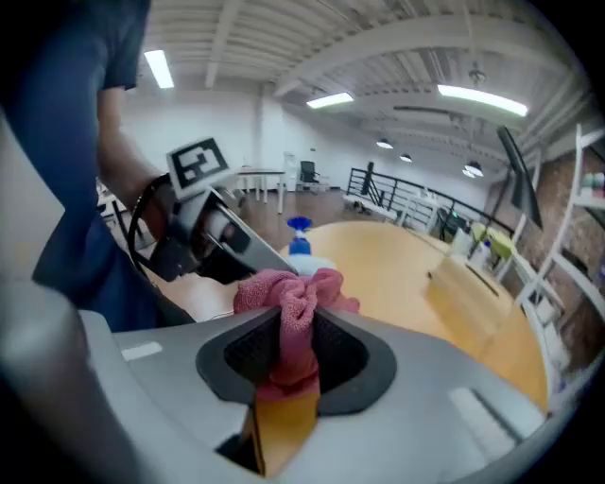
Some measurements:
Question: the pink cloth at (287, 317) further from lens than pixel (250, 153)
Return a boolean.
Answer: False

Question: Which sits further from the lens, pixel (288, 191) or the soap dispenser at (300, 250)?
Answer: pixel (288, 191)

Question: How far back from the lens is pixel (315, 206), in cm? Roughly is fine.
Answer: 305

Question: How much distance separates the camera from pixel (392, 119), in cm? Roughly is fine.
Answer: 310

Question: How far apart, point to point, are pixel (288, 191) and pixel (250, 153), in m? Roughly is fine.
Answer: 1.44

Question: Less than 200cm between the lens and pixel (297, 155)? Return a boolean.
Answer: False

